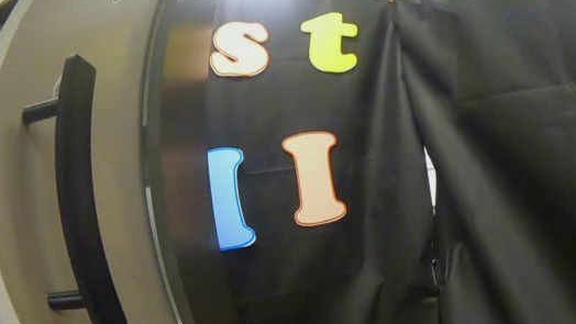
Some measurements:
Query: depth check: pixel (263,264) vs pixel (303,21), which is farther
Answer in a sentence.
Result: Pixel (303,21), it's more distant.
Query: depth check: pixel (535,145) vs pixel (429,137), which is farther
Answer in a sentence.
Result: Pixel (429,137), it's more distant.
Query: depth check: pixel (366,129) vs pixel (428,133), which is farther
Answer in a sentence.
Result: Pixel (366,129), it's more distant.
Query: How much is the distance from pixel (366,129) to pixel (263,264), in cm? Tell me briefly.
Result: Roughly 59.6 centimetres in a straight line.
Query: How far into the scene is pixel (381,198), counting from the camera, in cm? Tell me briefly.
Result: 110.6 centimetres from the camera.
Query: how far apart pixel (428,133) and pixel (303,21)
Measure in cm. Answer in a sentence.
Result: That's roughly 62.3 centimetres.
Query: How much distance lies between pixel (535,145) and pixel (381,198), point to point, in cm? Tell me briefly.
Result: roughly 57.0 centimetres
